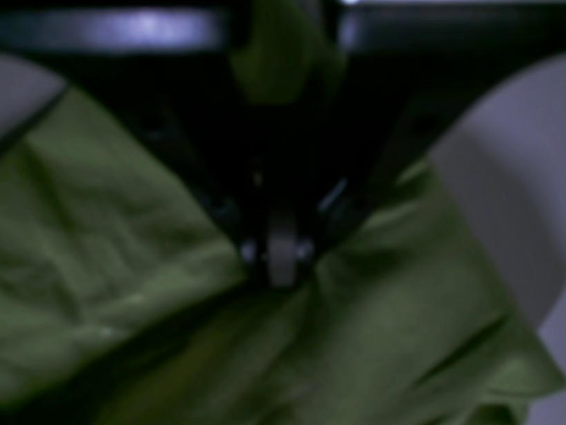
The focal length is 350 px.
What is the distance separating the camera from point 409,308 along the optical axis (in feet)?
0.348

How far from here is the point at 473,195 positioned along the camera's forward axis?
0.337ft

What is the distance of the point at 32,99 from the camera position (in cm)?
12.0

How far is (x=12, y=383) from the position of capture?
0.126 metres

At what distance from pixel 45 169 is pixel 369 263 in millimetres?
109

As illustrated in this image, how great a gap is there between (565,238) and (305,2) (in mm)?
97

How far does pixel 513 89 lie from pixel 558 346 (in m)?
0.073

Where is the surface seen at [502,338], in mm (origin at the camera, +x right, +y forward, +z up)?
(63, 105, -36)

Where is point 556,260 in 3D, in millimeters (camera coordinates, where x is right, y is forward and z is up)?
(76, 101, -13)

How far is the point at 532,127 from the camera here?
0.325 feet

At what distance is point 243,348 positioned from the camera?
0.371ft

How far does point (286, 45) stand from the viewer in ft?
0.341

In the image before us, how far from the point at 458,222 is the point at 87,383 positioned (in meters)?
0.132

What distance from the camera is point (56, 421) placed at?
0.126 m

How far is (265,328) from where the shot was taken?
0.113 m

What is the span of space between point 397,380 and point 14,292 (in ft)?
0.407

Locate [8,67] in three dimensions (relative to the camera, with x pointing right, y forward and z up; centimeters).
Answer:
(-8.8, 12.0, 4.6)

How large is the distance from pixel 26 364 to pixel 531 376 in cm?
15.8
